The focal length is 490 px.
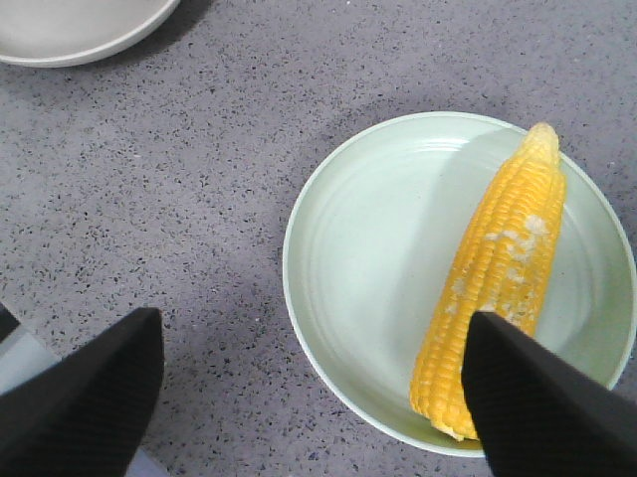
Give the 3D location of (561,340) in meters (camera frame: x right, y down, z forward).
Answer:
(0.136, 0.066, 0.277)

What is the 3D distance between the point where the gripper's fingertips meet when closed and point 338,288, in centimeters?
16.3

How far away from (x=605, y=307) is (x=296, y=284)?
0.173 meters

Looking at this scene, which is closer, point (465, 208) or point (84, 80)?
point (465, 208)

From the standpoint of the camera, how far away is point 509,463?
0.099 metres

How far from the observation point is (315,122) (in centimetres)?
33.3

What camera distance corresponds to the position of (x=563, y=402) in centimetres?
8.0

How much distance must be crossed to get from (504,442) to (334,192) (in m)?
0.209

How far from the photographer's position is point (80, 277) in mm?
294

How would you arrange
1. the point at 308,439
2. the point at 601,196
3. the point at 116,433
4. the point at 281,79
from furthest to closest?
1. the point at 281,79
2. the point at 601,196
3. the point at 308,439
4. the point at 116,433

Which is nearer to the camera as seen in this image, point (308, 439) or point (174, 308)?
point (308, 439)

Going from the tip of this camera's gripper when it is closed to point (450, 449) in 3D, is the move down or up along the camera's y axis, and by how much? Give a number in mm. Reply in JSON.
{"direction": "down", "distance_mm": 78}

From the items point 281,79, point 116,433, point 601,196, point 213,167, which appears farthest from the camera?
point 281,79

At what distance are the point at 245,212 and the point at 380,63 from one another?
14.5 centimetres

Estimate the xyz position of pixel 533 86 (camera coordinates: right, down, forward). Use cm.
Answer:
(15.0, -9.4, 34.4)

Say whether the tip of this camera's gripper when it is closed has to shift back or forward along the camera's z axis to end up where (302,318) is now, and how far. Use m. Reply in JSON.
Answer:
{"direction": "forward", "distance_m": 0.137}

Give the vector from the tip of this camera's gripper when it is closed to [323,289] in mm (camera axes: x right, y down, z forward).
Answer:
(4, 8, 159)

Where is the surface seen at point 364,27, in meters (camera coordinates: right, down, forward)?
(0.035, -0.143, 0.362)

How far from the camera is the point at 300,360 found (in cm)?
27.8

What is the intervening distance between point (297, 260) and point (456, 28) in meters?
0.217

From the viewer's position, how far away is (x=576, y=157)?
0.325m

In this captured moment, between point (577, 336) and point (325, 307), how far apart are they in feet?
0.461

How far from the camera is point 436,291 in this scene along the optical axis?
0.944 ft

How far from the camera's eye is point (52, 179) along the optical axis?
0.316m

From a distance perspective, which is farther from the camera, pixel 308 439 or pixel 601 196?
pixel 601 196

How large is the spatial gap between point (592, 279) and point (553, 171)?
0.079 meters

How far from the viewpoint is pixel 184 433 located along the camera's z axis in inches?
10.48
